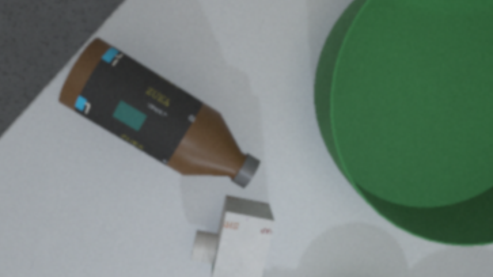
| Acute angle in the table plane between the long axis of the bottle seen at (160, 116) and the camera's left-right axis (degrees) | 32 |
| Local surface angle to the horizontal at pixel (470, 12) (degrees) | 0 |
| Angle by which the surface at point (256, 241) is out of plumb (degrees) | 90 |
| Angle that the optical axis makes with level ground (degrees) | 81 |
